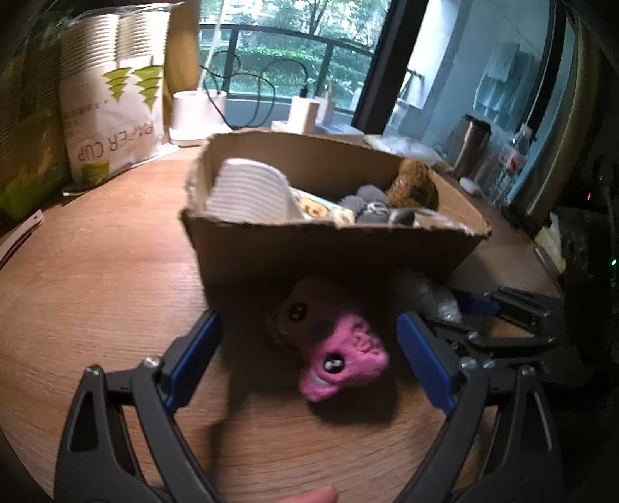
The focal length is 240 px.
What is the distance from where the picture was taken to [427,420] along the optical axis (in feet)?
0.382

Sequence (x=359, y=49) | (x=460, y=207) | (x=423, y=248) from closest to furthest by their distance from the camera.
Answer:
(x=423, y=248), (x=460, y=207), (x=359, y=49)

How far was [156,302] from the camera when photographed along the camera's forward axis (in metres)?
0.135

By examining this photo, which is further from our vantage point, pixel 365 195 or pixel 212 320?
pixel 365 195

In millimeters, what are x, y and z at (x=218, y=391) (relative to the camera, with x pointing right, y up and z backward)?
(-50, -79, -109)

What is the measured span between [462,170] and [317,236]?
21.29 inches

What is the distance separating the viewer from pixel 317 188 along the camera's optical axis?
0.833 feet

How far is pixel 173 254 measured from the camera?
0.548ft

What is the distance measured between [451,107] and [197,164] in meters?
2.442

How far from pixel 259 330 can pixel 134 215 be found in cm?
16.4

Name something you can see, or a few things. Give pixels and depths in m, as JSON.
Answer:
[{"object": "pink plush toy", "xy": [333, 340], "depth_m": 0.118}, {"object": "steel flask", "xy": [470, 143], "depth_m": 0.421}, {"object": "cardboard box", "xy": [329, 251], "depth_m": 0.142}]

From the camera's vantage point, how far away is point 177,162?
0.265m

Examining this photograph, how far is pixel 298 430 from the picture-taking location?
10.4 cm

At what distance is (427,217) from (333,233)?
0.397 ft

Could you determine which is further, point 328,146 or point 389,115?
point 389,115

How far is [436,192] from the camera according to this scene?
259 millimetres

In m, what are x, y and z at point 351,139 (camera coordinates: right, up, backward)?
(0.089, 0.223, -0.436)

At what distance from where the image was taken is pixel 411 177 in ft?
0.799
